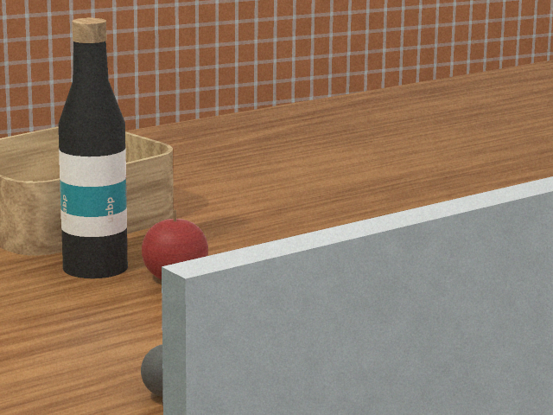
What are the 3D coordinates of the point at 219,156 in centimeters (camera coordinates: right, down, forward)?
(-6.8, -5.9, 177.3)

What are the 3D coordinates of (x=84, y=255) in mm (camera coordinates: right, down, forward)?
(-174, 43, 1367)

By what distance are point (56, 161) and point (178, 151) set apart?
0.214 meters

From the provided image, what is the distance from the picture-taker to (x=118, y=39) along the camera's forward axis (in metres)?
4.015

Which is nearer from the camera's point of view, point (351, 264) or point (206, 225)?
point (351, 264)

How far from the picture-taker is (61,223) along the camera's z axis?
1.379 metres

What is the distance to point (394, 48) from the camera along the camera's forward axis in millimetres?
4426

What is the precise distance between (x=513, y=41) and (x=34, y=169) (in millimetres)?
3212

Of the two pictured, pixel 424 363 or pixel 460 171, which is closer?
pixel 424 363

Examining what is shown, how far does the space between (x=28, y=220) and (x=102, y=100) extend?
0.157 meters

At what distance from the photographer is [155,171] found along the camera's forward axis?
1.504 meters

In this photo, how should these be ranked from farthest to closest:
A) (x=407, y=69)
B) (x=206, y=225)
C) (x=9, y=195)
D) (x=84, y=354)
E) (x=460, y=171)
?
(x=407, y=69)
(x=460, y=171)
(x=206, y=225)
(x=9, y=195)
(x=84, y=354)

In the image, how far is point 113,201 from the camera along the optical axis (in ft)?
4.460

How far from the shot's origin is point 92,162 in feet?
4.396

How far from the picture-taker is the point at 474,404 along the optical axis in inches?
32.79

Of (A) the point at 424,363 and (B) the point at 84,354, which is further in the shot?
(B) the point at 84,354

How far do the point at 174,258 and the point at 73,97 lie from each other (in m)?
0.169

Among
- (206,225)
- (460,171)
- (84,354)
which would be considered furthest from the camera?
(460,171)

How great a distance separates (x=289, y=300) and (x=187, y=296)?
6.1 cm

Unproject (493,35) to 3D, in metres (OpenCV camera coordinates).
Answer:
(0.660, -0.521, 4.579)

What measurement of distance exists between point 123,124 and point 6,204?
0.156 meters

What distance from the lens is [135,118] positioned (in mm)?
4101

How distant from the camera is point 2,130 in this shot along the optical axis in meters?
3.933
